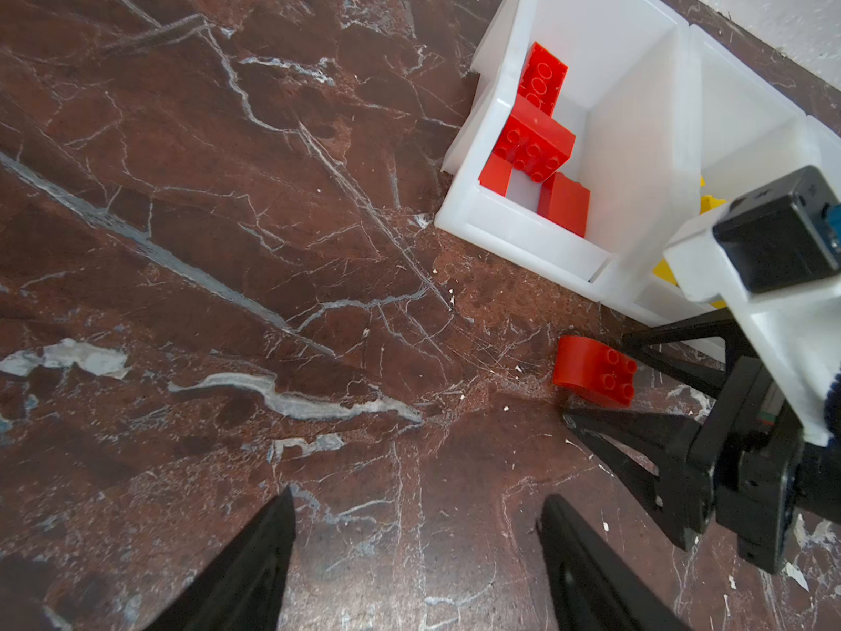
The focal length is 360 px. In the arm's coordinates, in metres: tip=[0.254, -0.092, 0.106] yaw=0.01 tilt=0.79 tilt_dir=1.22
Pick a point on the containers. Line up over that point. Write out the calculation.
Containers: pixel (634, 137)
Going straight down, the gripper lands at: (348, 468)
Gap right in the image ≈ 0.170 m
Gap up in the image ≈ 0.189 m
Image right, in the arm's axes = (cos(yaw), sin(yaw)) = (cos(0.01), sin(0.01)) = (1.000, 0.010)
Image up, in the arm's axes = (-sin(yaw), cos(yaw)) = (-0.010, 1.000)
Move = gap right × image right + gap up × image up = 0.170 × (1.000, 0.010) + 0.189 × (-0.010, 1.000) = (0.168, 0.191) m
Goal = tip + move = (0.254, -0.092) + (0.168, 0.191) = (0.422, 0.099) m
Length of the move = √(0.168² + 0.191²) = 0.254 m
Lined up before moving (within 0.02 m)? 0.254 ≥ 0.02, so no
